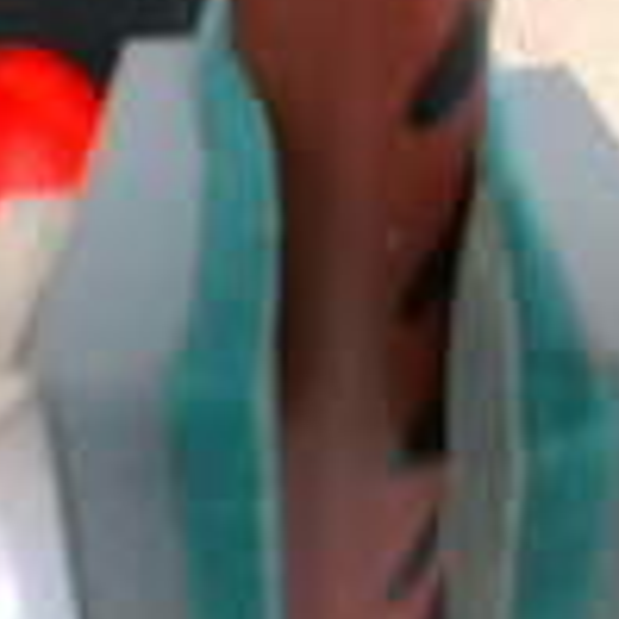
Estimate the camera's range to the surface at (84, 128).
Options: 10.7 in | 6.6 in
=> 6.6 in
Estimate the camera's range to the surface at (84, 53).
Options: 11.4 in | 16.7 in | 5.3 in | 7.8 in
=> 7.8 in
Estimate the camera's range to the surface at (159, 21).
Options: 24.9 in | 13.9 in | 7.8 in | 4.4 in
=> 7.8 in
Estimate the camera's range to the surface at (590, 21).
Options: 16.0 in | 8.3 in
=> 8.3 in
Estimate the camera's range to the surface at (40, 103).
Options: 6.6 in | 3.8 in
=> 6.6 in
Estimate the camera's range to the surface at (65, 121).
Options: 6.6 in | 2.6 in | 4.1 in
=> 6.6 in
